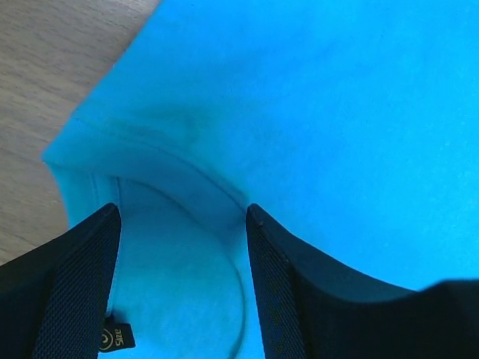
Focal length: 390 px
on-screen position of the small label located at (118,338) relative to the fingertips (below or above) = below
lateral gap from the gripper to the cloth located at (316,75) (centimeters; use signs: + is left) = -5.0
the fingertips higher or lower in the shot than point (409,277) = higher
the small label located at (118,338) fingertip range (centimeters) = 6.6
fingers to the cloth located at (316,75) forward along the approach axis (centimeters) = 3.4
